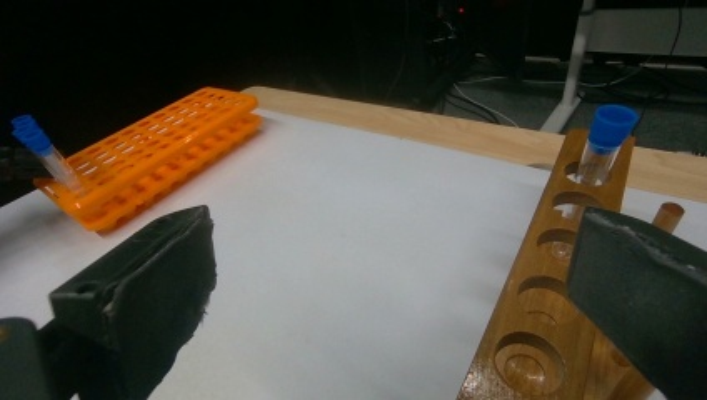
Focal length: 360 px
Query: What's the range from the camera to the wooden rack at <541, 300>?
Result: 0.15 m.
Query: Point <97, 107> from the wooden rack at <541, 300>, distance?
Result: 1.10 m.
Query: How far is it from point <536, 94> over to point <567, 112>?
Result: 0.26 m.
